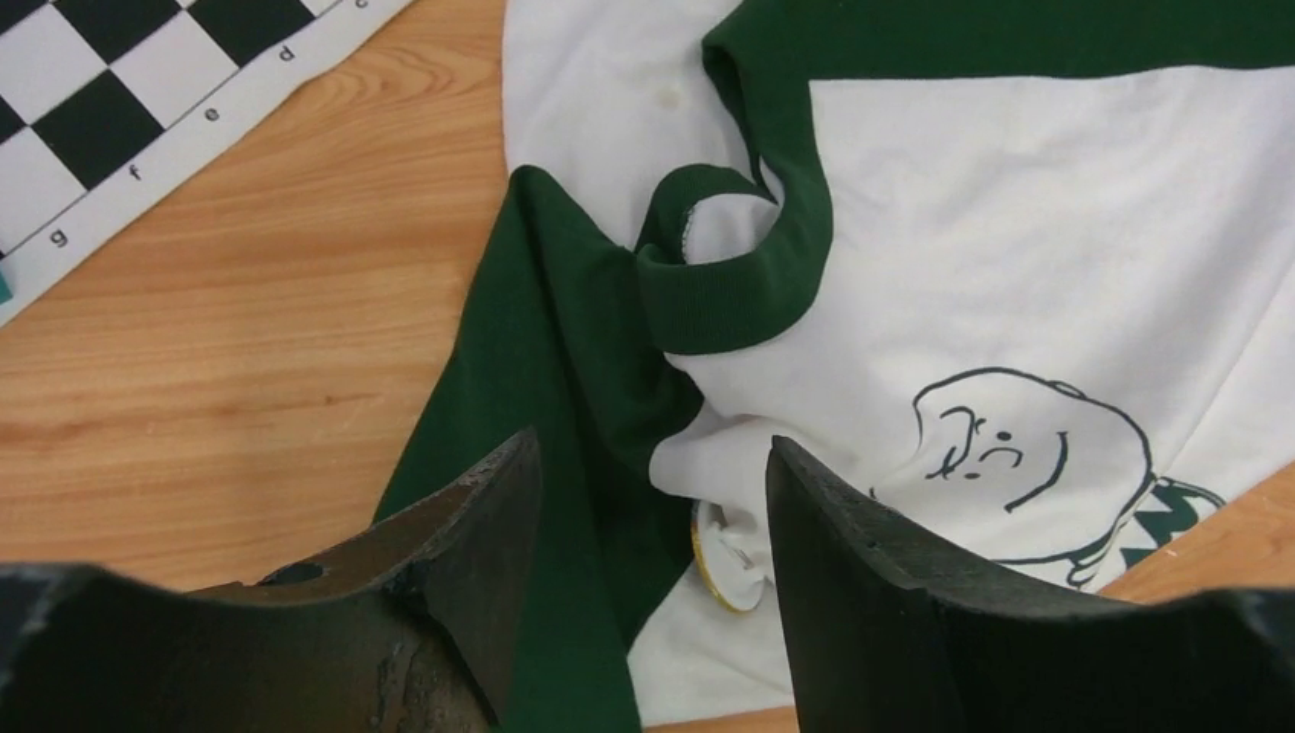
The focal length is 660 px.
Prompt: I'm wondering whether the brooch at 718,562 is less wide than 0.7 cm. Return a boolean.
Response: False

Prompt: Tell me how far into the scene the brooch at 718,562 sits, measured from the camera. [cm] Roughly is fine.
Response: 22 cm.

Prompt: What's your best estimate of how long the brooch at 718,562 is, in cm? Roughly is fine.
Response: 4 cm.

